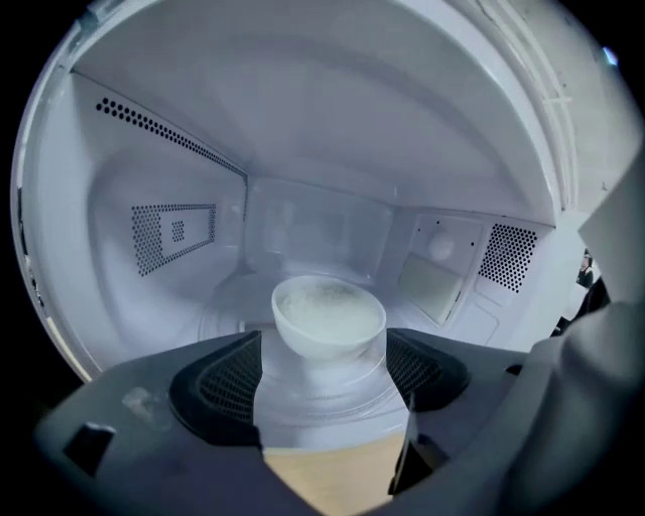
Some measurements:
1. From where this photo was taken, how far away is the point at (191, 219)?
12.7 centimetres.
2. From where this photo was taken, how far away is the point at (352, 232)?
29.3 centimetres.
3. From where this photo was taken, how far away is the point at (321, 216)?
27.2 centimetres.
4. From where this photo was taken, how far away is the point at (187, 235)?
12.6 centimetres.
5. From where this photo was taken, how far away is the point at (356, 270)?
32.2 centimetres.
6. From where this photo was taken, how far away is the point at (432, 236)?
20.4 centimetres.
